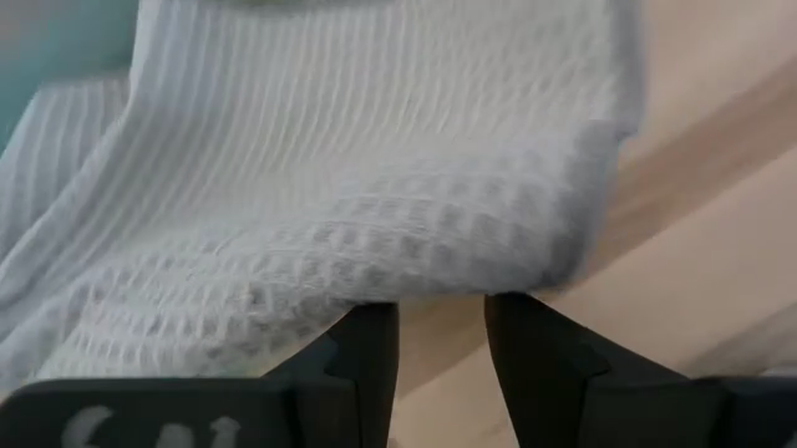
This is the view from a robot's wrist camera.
Question: Robot self-check: advance 60 millimetres in gripper direction; still short of the towel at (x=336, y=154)?
Answer: Yes.

Question: Where do I need to move, side to side and up and down, to be pointing at the towel in mm? A rough figure will do. Spell it out.
Answer: Left by thirty-nine millimetres / up by twenty-five millimetres.

